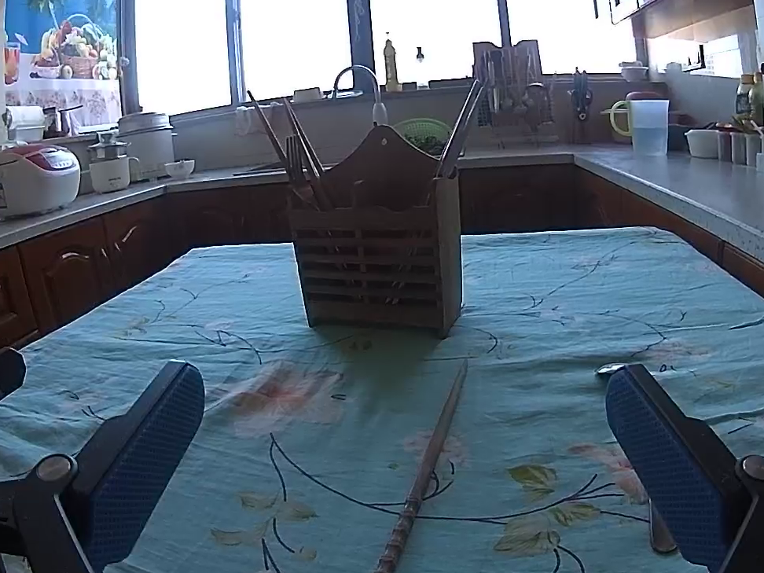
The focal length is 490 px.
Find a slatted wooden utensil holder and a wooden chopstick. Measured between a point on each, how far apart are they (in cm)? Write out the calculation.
Slatted wooden utensil holder: at (380, 258), depth ≈ 42.5 cm
Wooden chopstick: at (384, 571), depth ≈ 17.5 cm
Offset across the image ≈ 12.5 cm
Depth offset = 42.5 - 17.5 = 25.0 cm
Total distance = sqrt(offset across the image^2 + depth offset^2) = sqrt(12.5^2 + 25.0^2) = 28.0 cm
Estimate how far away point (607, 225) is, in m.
1.086
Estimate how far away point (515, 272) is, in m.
0.560
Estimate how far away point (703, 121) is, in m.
1.517
